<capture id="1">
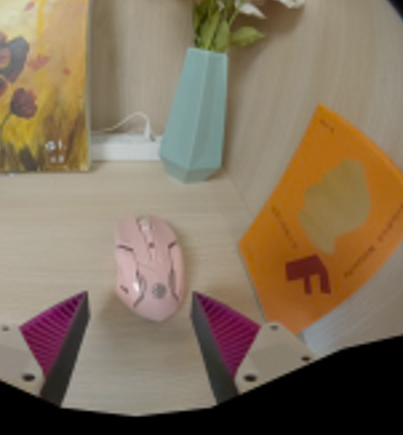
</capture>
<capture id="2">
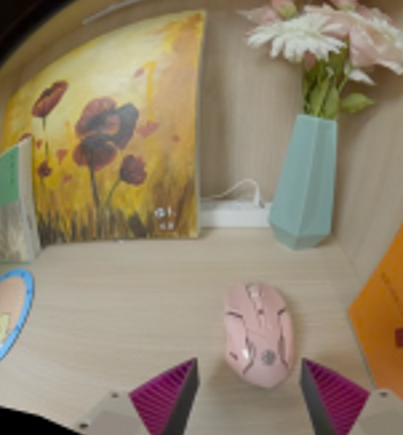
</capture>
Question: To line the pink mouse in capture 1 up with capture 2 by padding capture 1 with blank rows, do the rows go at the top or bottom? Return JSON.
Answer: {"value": "top"}

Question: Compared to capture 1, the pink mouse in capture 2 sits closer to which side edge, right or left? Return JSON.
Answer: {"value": "right"}

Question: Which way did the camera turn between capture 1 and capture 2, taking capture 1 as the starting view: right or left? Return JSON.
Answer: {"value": "left"}

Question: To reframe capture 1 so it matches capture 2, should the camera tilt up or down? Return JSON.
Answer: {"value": "up"}

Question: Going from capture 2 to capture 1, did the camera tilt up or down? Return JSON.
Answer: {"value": "down"}

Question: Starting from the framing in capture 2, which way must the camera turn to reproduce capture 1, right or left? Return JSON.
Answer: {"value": "right"}

